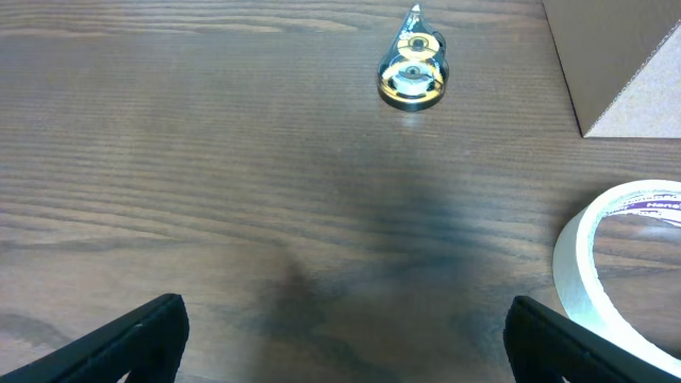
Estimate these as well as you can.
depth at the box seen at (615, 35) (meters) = 0.17
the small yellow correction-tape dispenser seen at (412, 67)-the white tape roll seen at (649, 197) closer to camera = white tape roll
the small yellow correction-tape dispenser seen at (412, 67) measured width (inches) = 2
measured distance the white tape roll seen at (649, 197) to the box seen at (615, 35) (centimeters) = 8
